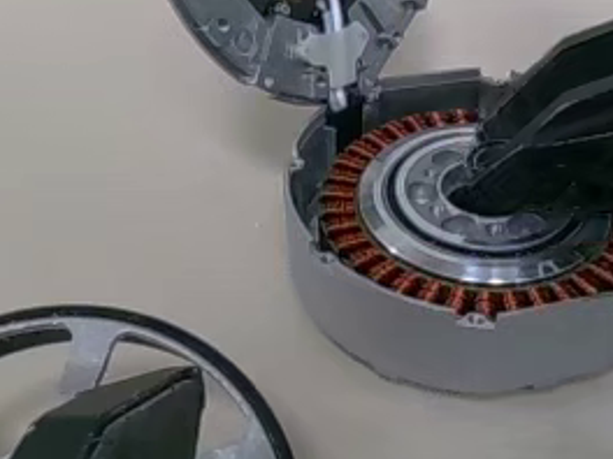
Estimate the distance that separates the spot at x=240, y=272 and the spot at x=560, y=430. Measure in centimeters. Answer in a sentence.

A string stretched from the spot at x=240, y=272 to the spot at x=560, y=430 would measure 8.4 centimeters.

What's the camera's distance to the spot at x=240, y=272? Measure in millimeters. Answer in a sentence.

From the viewpoint of this photo, the spot at x=240, y=272 is 220 millimeters away.

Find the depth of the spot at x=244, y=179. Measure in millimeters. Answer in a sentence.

The estimated depth of the spot at x=244, y=179 from the camera is 247 millimeters.

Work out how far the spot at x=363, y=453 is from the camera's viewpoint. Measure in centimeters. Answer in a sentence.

In camera coordinates, the spot at x=363, y=453 has a depth of 18.1 centimeters.

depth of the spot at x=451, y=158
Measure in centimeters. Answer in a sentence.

In this image, the depth of the spot at x=451, y=158 is roughly 21.4 centimeters.

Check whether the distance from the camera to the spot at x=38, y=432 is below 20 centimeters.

Yes

